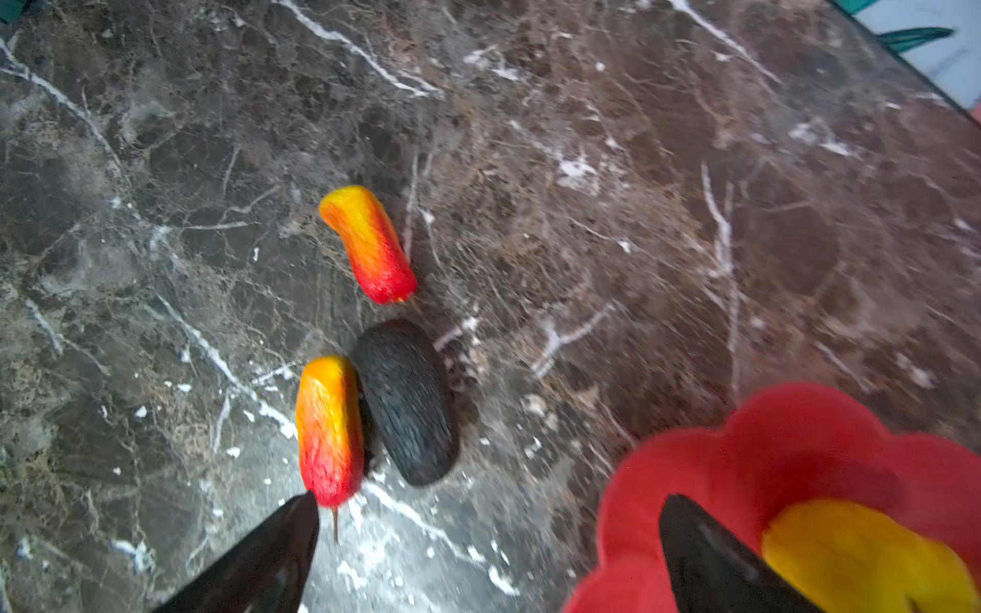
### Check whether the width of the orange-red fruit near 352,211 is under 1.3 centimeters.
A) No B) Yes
A

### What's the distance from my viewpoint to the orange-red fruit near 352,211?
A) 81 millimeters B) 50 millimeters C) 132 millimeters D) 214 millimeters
D

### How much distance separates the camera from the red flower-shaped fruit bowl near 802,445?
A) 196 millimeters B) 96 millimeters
A

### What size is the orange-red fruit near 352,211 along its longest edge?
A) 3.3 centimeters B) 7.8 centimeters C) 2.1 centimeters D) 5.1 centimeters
B

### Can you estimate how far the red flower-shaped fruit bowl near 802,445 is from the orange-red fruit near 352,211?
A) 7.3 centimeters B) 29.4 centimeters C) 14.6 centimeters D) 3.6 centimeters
B

